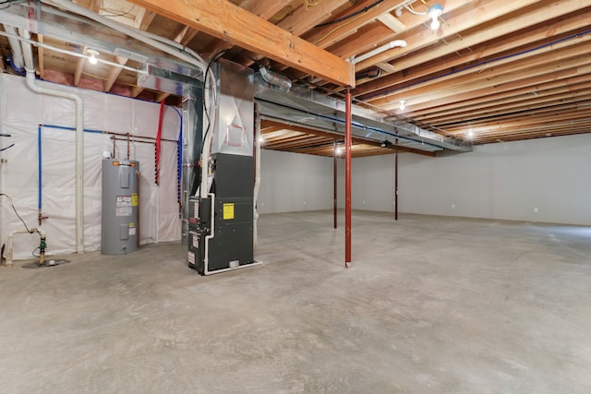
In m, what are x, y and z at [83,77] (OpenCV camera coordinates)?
(-3.34, -1.88, 4.29)

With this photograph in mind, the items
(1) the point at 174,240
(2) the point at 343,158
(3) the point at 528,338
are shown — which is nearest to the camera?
(3) the point at 528,338

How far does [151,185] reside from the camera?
4812mm

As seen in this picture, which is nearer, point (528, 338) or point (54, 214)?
point (528, 338)

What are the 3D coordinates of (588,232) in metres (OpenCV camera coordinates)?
(6.82, 0.82, 6.34)

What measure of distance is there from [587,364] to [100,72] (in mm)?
5924

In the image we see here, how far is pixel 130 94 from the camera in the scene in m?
4.74

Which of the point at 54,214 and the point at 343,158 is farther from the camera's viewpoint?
the point at 343,158

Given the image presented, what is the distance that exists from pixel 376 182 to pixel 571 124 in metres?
6.60

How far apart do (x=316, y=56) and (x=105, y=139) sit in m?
3.62

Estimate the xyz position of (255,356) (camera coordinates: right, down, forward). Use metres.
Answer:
(-0.24, 0.96, 1.63)

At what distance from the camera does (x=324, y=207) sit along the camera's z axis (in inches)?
511

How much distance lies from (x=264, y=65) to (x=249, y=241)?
219 cm

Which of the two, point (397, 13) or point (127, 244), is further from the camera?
point (127, 244)

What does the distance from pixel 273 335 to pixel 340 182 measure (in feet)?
38.5

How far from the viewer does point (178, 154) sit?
509cm

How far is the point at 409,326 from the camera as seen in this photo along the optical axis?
2010 millimetres

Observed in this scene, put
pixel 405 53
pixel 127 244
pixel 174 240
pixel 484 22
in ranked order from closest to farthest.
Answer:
pixel 484 22, pixel 405 53, pixel 127 244, pixel 174 240

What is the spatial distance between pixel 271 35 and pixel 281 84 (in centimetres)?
102

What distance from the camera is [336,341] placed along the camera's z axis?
70.7 inches

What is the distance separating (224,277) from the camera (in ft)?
10.0

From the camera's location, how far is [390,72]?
3.67m

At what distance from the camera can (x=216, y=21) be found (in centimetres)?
210
